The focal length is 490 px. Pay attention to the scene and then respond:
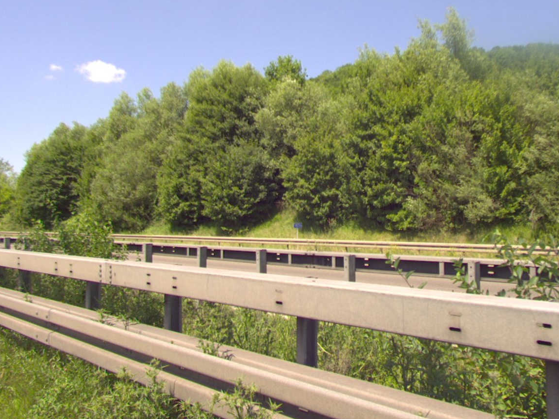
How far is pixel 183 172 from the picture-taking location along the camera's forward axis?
40292mm

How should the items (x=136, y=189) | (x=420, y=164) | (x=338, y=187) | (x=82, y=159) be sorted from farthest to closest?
1. (x=82, y=159)
2. (x=136, y=189)
3. (x=338, y=187)
4. (x=420, y=164)

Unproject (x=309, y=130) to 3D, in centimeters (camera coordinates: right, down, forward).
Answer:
(208, -521, 3311)

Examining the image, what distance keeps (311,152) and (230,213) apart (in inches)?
323

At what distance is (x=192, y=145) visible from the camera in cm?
4113

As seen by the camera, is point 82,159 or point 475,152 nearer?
point 475,152

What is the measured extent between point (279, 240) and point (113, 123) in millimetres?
33940

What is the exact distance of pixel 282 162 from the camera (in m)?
34.0

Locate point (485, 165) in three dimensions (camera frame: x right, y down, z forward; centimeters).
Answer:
(1111, -233, 2564)

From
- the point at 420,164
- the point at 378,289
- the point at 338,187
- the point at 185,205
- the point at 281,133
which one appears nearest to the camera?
the point at 378,289

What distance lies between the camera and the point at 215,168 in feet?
117

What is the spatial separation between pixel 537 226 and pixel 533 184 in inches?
73.9

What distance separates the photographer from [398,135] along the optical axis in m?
26.3

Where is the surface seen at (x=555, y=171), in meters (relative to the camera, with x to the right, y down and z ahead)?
(11.97, -1.60, 20.37)

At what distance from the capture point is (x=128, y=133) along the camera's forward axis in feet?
188

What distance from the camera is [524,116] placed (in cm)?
2283

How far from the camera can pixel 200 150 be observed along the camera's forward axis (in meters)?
37.9

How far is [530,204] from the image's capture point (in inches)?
856

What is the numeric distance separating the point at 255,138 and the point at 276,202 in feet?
17.3

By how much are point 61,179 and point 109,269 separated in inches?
2246

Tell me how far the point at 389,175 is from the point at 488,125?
243 inches

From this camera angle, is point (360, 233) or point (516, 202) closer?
point (516, 202)

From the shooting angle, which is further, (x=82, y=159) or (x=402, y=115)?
(x=82, y=159)
